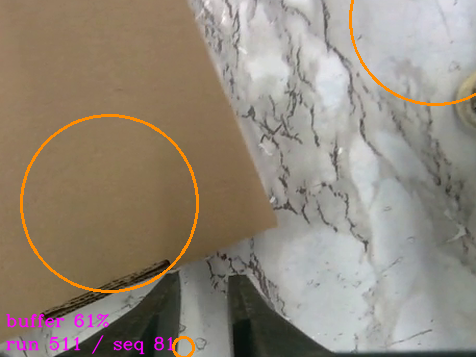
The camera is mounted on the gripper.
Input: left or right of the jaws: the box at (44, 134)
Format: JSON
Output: {"value": "left"}
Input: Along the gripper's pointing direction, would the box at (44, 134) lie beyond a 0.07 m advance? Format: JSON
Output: {"value": false}
